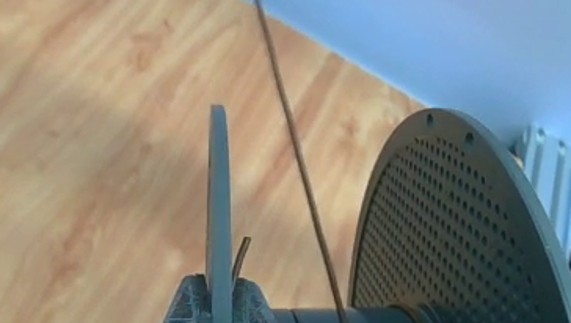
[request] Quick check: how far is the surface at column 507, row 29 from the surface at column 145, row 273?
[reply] 50.3 cm
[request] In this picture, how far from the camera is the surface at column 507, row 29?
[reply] 79.7 cm
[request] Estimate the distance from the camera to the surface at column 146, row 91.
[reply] 66.0 cm
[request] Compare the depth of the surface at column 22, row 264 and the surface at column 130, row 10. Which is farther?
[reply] the surface at column 130, row 10
